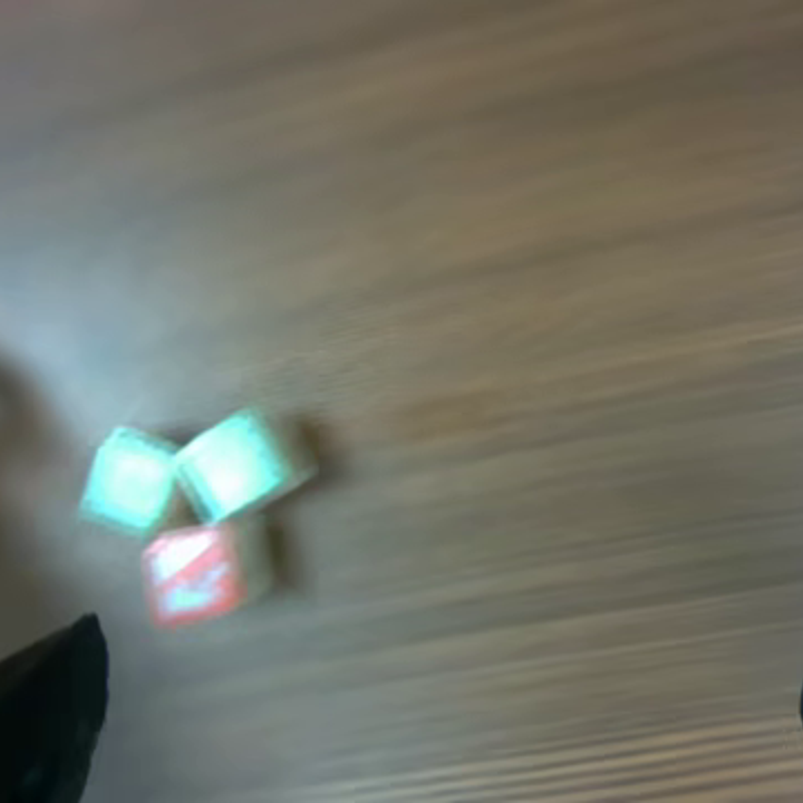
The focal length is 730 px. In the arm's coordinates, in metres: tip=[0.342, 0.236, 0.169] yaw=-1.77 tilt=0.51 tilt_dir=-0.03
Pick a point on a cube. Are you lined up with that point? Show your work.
Cube: pixel (132, 471)
Going straight down, the gripper lands at: (501, 526)
Gap right in the image ≈ -0.130 m
Gap up in the image ≈ 0.020 m
Image right, in the arm's axes = (cos(yaw), sin(yaw)) = (cos(-1.77), sin(-1.77)) = (-0.198, -0.980)
Image up, in the arm's axes = (-sin(yaw), cos(yaw)) = (0.980, -0.198)
Move = gap right · image right + gap up · image up = -0.130 · (-0.198, -0.980) + 0.020 · (0.980, -0.198) = (0.045, 0.123) m
New position = tip + move = (0.342, 0.236) + (0.045, 0.123) = (0.387, 0.359) m
Distance to move = √(0.045² + 0.123²) = 0.131 m
Lined up (within 0.02 m)? 0.131 ≥ 0.02, so no
